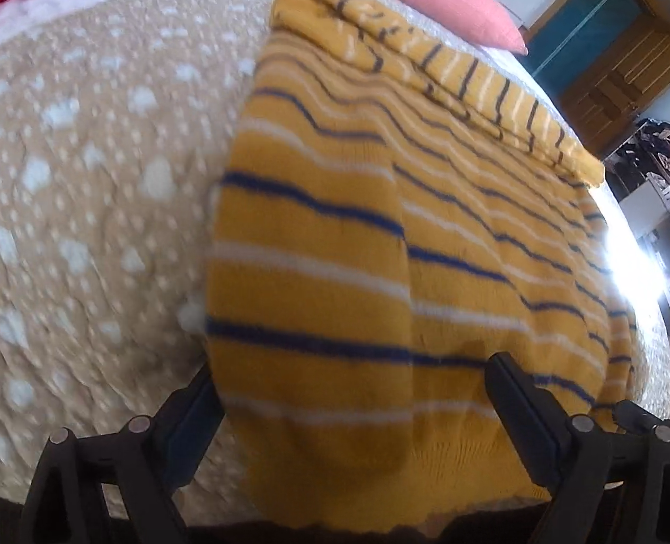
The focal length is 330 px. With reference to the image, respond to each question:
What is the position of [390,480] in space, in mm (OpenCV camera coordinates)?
(17, 70, 92)

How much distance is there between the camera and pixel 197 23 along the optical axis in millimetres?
150

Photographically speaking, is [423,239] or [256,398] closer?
[256,398]

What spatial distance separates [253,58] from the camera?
5.93 inches

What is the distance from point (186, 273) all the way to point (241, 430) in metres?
0.050

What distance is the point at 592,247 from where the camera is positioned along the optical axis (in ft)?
0.733

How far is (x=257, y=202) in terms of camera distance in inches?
3.51

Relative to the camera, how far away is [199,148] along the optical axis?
0.102m

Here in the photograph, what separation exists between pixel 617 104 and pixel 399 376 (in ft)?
10.266

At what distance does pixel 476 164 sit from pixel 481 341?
5.04 inches

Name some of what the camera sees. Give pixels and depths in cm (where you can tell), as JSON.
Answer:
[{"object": "mustard-yellow knit sweater", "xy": [393, 237], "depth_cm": 10.1}, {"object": "beige dotted bedspread", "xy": [74, 184]}, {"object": "wooden door", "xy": [625, 51]}]

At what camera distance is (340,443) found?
0.280 ft

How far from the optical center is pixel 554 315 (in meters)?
0.134

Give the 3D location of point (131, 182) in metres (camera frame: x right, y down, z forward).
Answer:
(-0.069, -0.029, 0.091)

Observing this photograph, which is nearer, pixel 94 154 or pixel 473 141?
pixel 94 154

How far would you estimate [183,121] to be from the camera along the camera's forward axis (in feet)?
0.339

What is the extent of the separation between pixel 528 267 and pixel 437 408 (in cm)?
9.5
